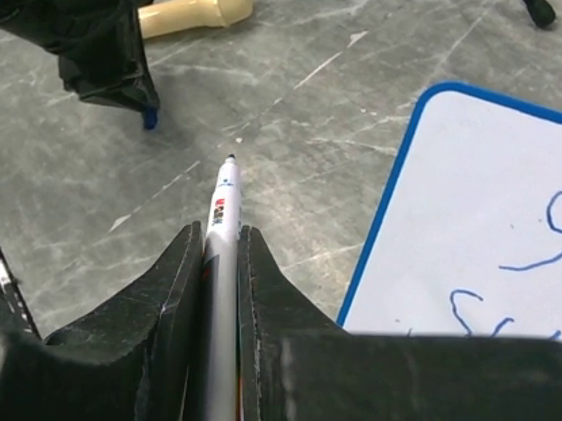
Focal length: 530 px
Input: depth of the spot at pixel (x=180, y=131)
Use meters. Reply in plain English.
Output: That's 0.535 m.
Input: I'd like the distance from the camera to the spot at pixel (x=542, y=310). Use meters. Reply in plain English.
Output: 0.322 m, roughly.
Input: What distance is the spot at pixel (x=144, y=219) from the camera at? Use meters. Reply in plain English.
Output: Close to 0.500 m.
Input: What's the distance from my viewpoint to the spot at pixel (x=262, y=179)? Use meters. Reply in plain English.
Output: I'd estimate 0.493 m.
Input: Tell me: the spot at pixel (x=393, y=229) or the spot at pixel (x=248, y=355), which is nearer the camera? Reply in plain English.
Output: Closer: the spot at pixel (x=248, y=355)
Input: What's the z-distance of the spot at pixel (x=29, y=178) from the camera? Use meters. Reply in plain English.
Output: Approximately 0.551 m.
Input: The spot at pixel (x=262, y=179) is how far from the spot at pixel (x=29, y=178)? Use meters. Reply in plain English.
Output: Somewhere around 0.259 m.
